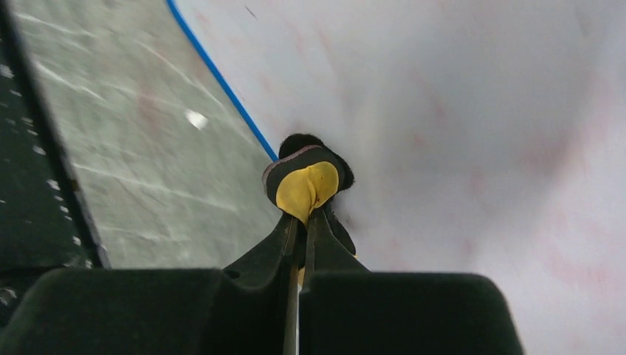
> Give an estimate of the distance between the spot at (563, 170) and the spot at (509, 264). Give it in centimetres.
7.6 cm
> What depth would a depth sensor at the camera report for the spot at (563, 170), in centimetres?
20.6 cm
> How far from the camera would you say the spot at (572, 150) is, in centimetres?
20.0 cm
> Depth of the spot at (47, 86) from the viewer, in centimetres?
16.0 cm
